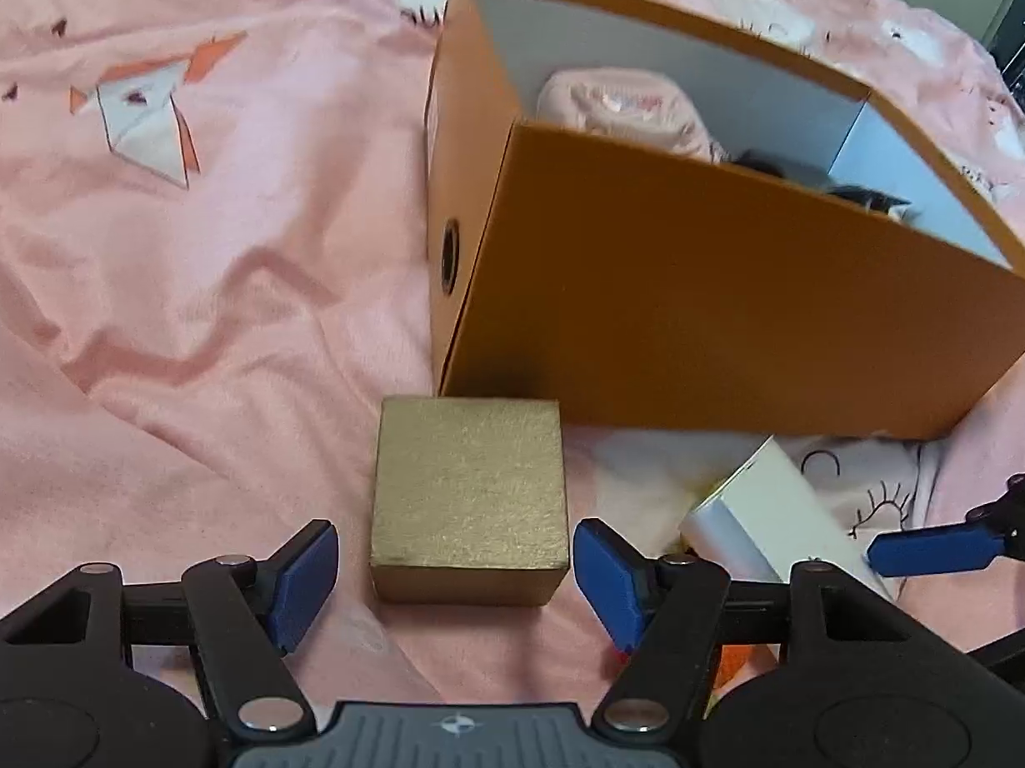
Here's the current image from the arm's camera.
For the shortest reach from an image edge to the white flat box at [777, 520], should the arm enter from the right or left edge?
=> right
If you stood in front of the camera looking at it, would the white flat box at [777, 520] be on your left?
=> yes
